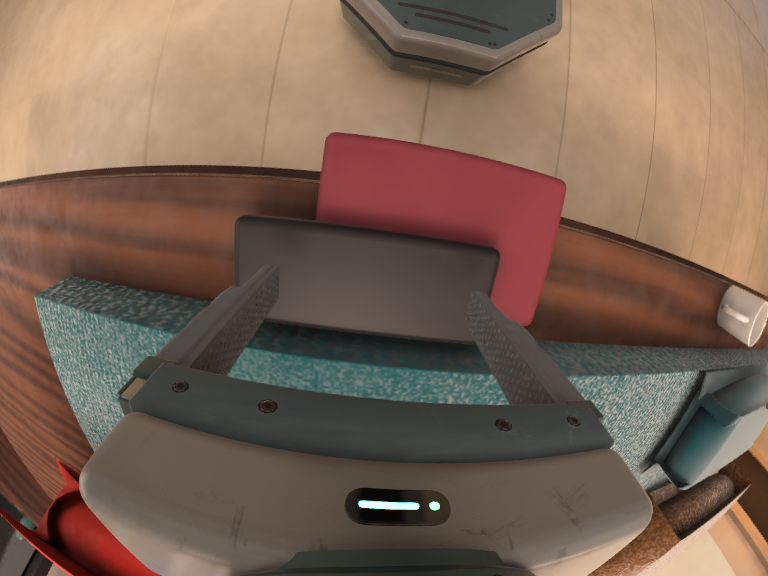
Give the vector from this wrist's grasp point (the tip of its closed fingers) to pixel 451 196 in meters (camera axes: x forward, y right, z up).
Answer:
(0.039, 0.061, 0.079)

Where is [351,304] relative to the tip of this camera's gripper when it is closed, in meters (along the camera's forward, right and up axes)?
(0.045, -0.020, -0.009)

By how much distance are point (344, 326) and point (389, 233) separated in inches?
3.34

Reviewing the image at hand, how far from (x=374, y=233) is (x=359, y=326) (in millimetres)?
78

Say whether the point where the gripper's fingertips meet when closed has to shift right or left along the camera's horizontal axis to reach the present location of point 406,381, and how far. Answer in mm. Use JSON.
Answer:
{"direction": "right", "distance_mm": 25}

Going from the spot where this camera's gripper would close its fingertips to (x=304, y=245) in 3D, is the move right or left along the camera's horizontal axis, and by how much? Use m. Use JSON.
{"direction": "left", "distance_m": 0.055}

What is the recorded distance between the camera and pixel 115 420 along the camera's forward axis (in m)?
0.274

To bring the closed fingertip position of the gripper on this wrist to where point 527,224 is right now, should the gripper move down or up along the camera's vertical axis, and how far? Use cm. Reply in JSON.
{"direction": "up", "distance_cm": 6.1}

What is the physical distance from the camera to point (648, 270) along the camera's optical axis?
1.013ft

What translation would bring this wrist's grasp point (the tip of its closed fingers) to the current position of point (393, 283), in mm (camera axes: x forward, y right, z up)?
(40, 14, 8)

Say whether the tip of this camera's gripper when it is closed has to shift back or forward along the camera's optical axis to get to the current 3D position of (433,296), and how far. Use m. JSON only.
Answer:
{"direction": "forward", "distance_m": 0.045}

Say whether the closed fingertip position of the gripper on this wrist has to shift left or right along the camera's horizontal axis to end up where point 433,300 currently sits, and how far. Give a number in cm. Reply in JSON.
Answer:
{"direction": "right", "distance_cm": 4.6}

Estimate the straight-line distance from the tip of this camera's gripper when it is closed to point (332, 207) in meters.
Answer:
0.087

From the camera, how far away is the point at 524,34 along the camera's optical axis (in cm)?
50.1

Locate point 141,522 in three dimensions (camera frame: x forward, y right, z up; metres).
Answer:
(0.032, -0.042, -0.040)

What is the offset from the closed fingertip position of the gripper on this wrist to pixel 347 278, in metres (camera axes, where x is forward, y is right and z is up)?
(0.037, -0.022, 0.012)

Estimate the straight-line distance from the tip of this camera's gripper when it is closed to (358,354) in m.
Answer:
0.073

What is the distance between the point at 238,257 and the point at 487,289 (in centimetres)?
20.5

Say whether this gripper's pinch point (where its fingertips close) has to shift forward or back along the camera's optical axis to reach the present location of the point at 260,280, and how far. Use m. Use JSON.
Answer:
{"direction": "back", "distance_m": 0.039}

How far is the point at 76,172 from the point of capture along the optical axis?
30.5cm
